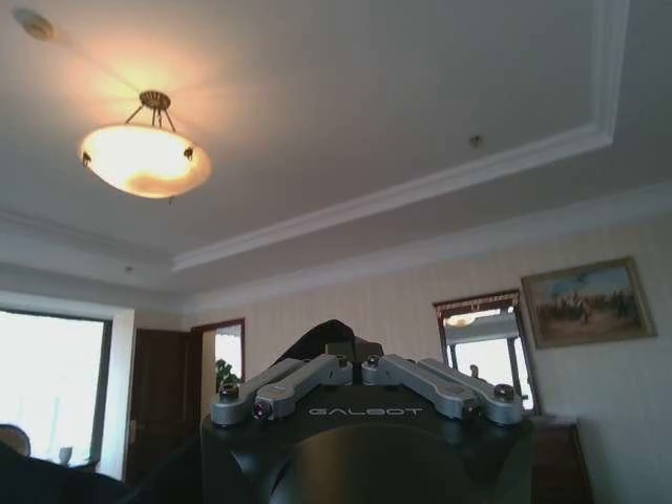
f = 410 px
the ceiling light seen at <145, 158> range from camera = 181 cm
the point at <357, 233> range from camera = 358 cm
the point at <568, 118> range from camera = 237 cm
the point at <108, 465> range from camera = 436 cm
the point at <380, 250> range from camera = 404 cm
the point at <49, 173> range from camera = 257 cm
